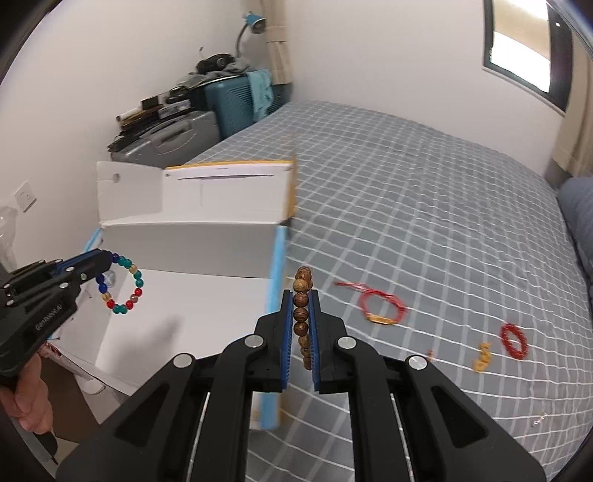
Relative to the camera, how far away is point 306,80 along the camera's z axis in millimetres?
1024

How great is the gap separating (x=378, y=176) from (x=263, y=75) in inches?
31.80

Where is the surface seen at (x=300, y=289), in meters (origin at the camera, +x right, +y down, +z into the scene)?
(-0.001, 0.026, 0.123)

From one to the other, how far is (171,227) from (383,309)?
0.341 meters

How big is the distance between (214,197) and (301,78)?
3.175 feet

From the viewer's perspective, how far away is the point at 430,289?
1.156 ft

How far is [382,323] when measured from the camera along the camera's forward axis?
30.9 cm

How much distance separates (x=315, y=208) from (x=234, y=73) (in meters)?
0.862

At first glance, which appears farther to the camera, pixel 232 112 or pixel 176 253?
pixel 232 112

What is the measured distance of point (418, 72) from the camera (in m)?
0.723

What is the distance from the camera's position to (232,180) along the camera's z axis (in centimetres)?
50.0

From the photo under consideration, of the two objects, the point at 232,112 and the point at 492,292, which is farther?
the point at 232,112

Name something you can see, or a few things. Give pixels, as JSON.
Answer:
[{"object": "red bead ring", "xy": [514, 340]}, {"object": "brown wooden-bead bracelet", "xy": [301, 319]}, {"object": "glass bracelet", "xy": [121, 284]}]

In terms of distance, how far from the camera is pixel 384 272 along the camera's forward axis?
381 mm

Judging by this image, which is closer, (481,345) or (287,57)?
(481,345)

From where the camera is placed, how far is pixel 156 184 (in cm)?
47.8

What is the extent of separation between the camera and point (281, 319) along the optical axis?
95 millimetres

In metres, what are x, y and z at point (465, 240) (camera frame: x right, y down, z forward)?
(0.388, -0.004, 0.445)
